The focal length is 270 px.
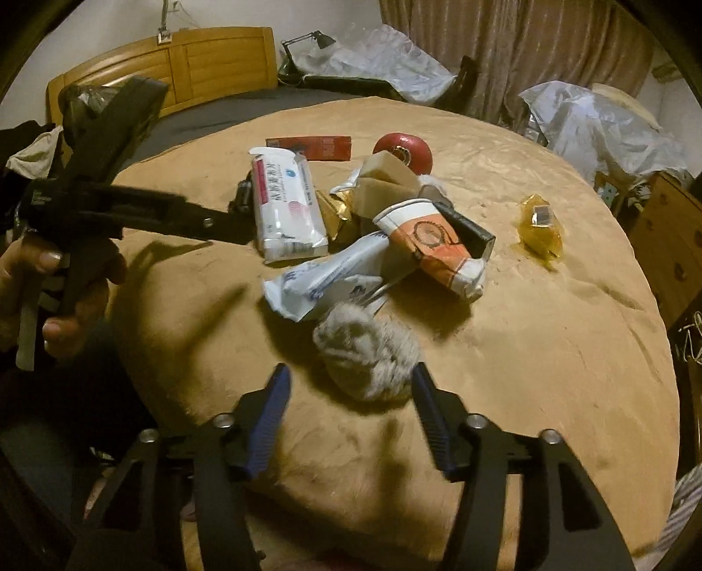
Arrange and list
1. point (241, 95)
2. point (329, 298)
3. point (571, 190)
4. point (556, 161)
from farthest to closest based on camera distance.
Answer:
point (241, 95), point (556, 161), point (571, 190), point (329, 298)

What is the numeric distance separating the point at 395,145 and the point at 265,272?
8.39 inches

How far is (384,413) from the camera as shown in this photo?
0.483 feet

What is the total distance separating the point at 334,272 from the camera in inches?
6.16

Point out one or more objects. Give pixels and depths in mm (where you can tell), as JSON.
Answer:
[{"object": "tan plush blanket", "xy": [505, 352], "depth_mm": 177}, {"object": "wooden dresser", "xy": [671, 229]}, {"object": "grey furry ball", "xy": [367, 356], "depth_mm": 133}, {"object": "yellow wrapper", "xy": [540, 233], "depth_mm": 236}, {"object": "squashed paper cup", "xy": [432, 246], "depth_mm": 165}]

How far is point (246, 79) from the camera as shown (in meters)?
1.160

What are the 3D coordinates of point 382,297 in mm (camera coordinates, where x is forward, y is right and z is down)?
(196, 22, 0)

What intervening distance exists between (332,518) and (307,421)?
0.059 meters

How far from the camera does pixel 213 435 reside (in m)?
0.070

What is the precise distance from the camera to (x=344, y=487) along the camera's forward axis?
0.117m

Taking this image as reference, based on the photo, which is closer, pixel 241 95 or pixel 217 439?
pixel 217 439

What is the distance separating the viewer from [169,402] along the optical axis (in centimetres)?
13.2

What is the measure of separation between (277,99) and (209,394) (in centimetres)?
126.6

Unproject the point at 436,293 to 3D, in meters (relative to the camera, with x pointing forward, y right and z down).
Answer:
(0.209, 0.067, -0.003)

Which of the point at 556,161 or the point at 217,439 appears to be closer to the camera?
the point at 217,439

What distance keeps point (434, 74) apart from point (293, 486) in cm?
236.3

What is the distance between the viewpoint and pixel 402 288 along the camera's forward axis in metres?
0.208

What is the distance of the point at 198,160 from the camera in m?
0.405
